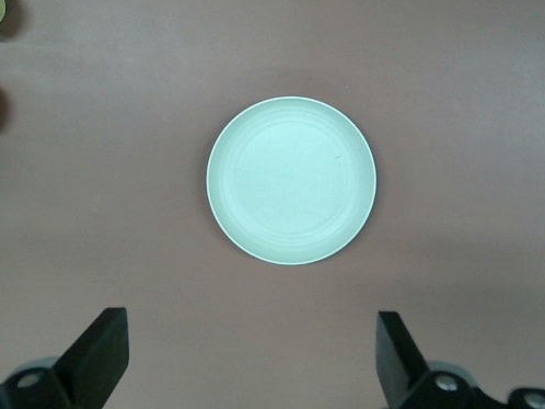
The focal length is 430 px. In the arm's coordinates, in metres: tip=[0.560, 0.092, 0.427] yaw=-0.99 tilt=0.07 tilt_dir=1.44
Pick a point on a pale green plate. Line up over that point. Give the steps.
Pale green plate: at (291, 180)
Going straight down, the gripper lands at: (289, 186)
Error right in the image ≈ 0.004 m
Error up in the image ≈ 0.008 m
Image right, in the arm's axes = (cos(yaw), sin(yaw)) = (cos(-0.99), sin(-0.99)) = (0.549, -0.836)
Image up, in the arm's axes = (-sin(yaw), cos(yaw)) = (0.836, 0.549)
Move = error right × image right + error up × image up = 0.004 × (0.549, -0.836) + 0.008 × (0.836, 0.549) = (0.009, 0.001) m
New position = tip + move = (0.560, 0.092) + (0.009, 0.001) = (0.569, 0.093) m
Distance to move = √(0.009² + 0.001²) = 0.009 m
Already lined up (within 0.02 m)? 0.009 < 0.02, so yes
